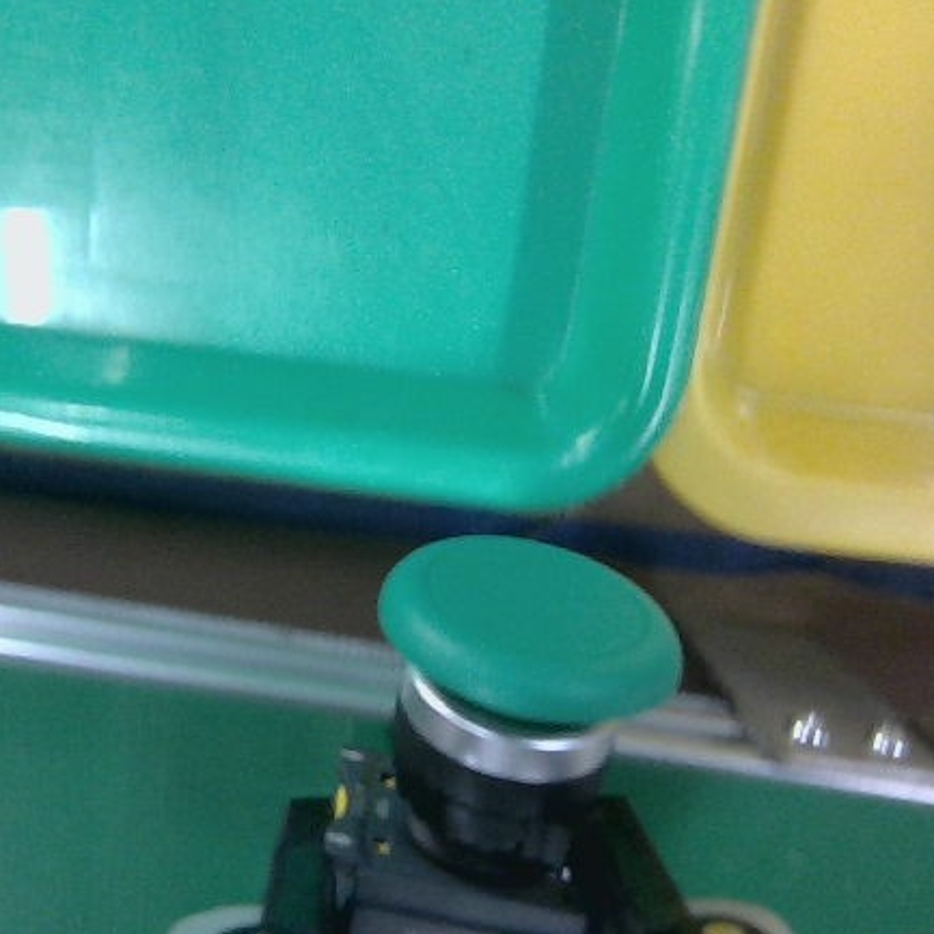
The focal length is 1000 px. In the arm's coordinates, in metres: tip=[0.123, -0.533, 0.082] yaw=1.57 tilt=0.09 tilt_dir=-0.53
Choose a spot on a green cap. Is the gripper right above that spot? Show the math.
Green cap: pixel (529, 630)
Going straight down, the gripper lands at: (455, 857)
Offset right in the picture ≈ 0.011 m
Offset up in the picture ≈ 0.042 m
Picture right, in the arm's axes = (cos(yaw), sin(yaw)) = (cos(1.57), sin(1.57)) = (0.001, 1.000)
Picture up, in the arm's axes = (-sin(yaw), cos(yaw)) = (-1.000, 0.001)
Move = offset right * picture right + offset up * picture up = 0.011 * (0.001, 1.000) + 0.042 * (-1.000, 0.001) = (-0.042, 0.011) m
Target = tip + move = (0.123, -0.533) + (-0.042, 0.011) = (0.081, -0.522) m
Distance to move = sqrt((-0.042)^2 + 0.011^2) = 0.043 m
Lined up (within 0.02 m)? 0.043 >= 0.02, so no
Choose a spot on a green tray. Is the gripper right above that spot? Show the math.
Green tray: pixel (337, 231)
Going straight down, the gripper lands at: (455, 857)
Offset right in the picture ≈ -0.022 m
Offset up in the picture ≈ 0.102 m
Picture right, in the arm's axes = (cos(yaw), sin(yaw)) = (cos(1.57), sin(1.57)) = (0.001, 1.000)
Picture up, in the arm's axes = (-sin(yaw), cos(yaw)) = (-1.000, 0.001)
Move = offset right * picture right + offset up * picture up = -0.022 * (0.001, 1.000) + 0.102 * (-1.000, 0.001) = (-0.102, -0.022) m
Target = tip + move = (0.123, -0.533) + (-0.102, -0.022) = (0.021, -0.555) m
Distance to move = sqrt((-0.102)^2 + (-0.022)^2) = 0.104 m
Lined up (within 0.02 m)? 0.104 >= 0.02, so no
